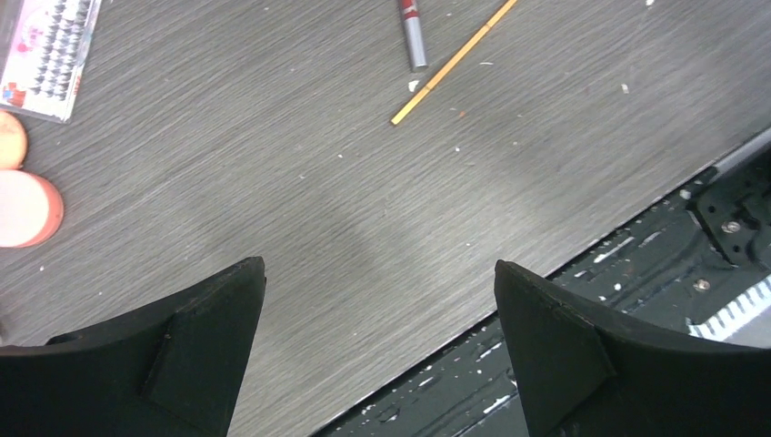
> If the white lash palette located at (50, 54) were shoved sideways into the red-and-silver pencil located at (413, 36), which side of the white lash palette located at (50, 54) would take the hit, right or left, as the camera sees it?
right
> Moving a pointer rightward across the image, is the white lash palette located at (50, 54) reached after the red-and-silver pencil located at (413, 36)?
no
